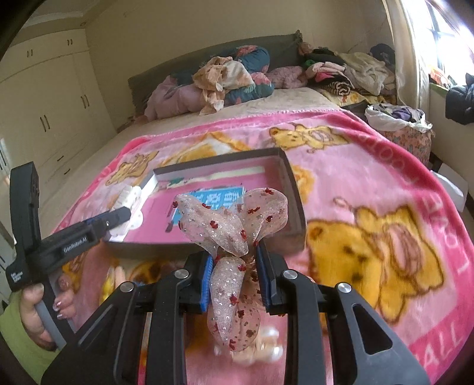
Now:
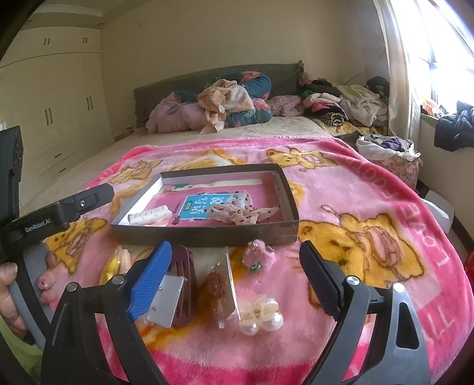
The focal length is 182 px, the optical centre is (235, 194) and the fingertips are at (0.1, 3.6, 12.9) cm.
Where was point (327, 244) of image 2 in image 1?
[341, 252]
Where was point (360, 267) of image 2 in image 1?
[377, 282]
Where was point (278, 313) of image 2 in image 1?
[277, 344]
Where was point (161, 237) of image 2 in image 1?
[153, 252]
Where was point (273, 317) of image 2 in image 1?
[272, 350]
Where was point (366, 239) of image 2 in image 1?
[385, 243]
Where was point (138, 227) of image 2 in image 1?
[131, 243]
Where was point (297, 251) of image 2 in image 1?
[305, 263]
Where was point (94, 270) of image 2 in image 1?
[95, 288]
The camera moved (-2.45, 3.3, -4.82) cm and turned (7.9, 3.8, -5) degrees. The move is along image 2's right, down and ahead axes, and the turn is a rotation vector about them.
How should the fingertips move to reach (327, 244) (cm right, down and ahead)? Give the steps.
Same point in image 1: (341, 252)
Lens distortion: too large to triangulate
Depth ≈ 22.5 cm
Right of the camera ≈ 12.9 cm
Down from the camera ≈ 7.0 cm
From the fingertips = (right, down, depth) - fingertips = (12.9, 7.0, 22.5) - (0.1, 3.6, 12.9) = (12.8, 3.4, 9.6) cm
Would the fingertips close on that exact spot? no
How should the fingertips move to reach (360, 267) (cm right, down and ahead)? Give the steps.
Same point in image 1: (377, 282)
Lens distortion: too large to triangulate
Depth ≈ 17.2 cm
Right of the camera ≈ 15.5 cm
Down from the camera ≈ 9.1 cm
From the fingertips = (right, down, depth) - fingertips = (15.5, 9.1, 17.2) - (0.1, 3.6, 12.9) = (15.4, 5.5, 4.3) cm
Would the fingertips close on that exact spot? no
